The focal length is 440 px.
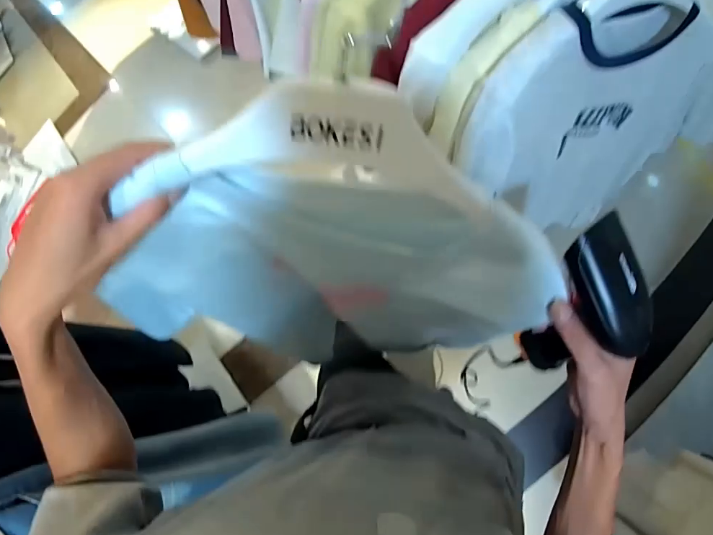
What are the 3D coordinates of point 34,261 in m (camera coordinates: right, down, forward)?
(-0.183, -0.013, 0.209)

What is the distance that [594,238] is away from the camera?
25.9cm

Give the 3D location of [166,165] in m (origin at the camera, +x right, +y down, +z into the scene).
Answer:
(-0.107, -0.064, 0.237)

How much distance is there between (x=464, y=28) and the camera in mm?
293

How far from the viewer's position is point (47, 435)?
0.267 meters

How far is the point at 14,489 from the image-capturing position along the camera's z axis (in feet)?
1.122

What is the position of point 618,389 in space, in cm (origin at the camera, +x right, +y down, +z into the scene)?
(21.0, 8.0, 29.4)

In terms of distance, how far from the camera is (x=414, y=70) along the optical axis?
312mm

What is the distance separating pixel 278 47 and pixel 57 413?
44.7 cm

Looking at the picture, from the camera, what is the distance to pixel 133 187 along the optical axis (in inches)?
9.59

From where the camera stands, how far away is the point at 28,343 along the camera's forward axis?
21.8 centimetres

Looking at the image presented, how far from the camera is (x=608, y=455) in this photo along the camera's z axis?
31.1 centimetres

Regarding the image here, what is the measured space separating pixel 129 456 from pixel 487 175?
15.83 inches

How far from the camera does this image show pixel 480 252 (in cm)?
29.8
